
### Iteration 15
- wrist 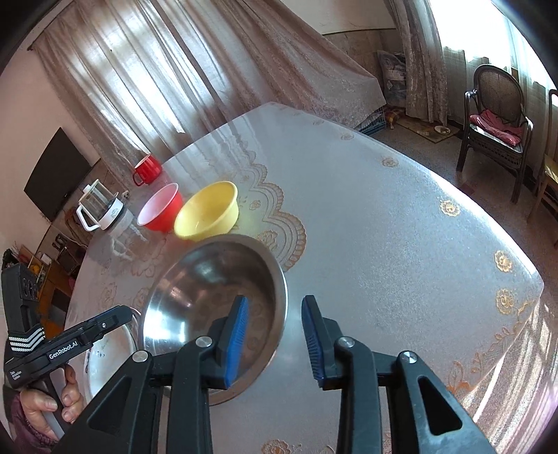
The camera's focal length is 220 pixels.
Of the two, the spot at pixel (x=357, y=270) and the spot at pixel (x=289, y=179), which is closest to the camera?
spot at pixel (x=357, y=270)

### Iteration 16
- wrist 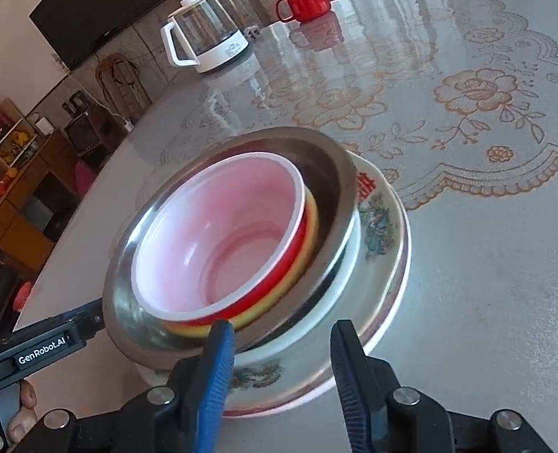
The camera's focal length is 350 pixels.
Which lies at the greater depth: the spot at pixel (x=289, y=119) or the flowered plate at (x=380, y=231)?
spot at pixel (x=289, y=119)
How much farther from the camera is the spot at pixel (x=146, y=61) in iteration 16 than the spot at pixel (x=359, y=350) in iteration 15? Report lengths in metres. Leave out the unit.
2.010
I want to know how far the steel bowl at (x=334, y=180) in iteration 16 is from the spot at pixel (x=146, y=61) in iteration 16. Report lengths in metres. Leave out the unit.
2.378
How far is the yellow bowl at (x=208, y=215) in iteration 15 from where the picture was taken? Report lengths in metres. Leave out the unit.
0.364
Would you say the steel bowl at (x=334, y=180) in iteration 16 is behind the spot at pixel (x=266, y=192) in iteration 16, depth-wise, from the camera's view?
No.
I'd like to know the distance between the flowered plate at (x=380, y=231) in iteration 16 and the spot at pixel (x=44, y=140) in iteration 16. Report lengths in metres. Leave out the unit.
3.165
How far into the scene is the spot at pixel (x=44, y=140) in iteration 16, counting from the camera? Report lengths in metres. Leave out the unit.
2.472
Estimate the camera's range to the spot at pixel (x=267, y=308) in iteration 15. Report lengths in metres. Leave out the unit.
0.214
